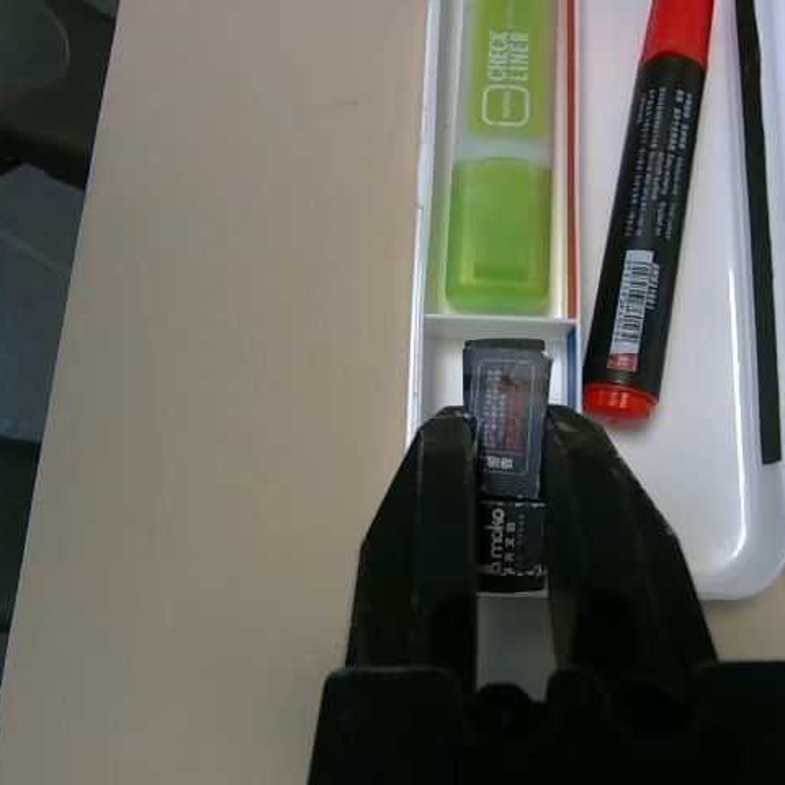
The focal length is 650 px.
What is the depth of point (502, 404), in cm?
11.4
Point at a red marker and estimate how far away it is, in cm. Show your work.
Position in the image: (623, 363)
Endpoints: (613, 203), (685, 213)
Apparent size = √((685 - 613)² + (213 - 203)²) = 73 px
Physical size ≈ 1.7 cm
Depth = focal length × physical size / apparent size = 650 × 1.7 / 73 = 15.1 cm
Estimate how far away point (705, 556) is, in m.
0.15
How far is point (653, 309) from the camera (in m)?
0.15
